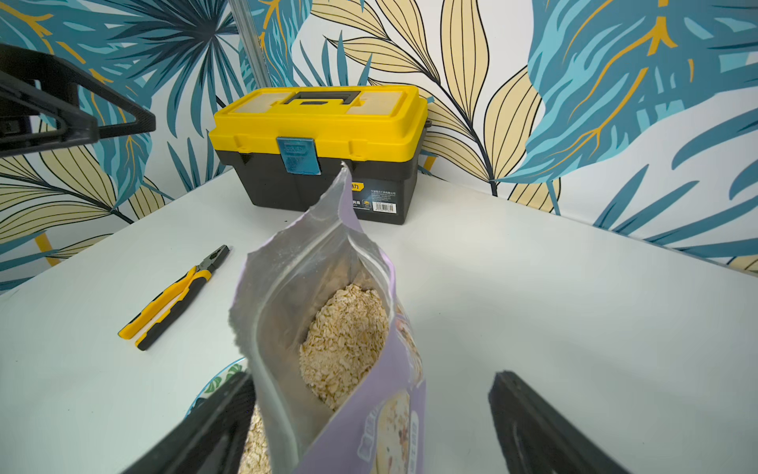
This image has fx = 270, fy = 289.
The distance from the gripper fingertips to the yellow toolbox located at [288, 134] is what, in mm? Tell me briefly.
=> 396 mm.
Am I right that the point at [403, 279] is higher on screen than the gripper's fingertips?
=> Yes.
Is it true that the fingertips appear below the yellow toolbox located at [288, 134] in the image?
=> Yes.
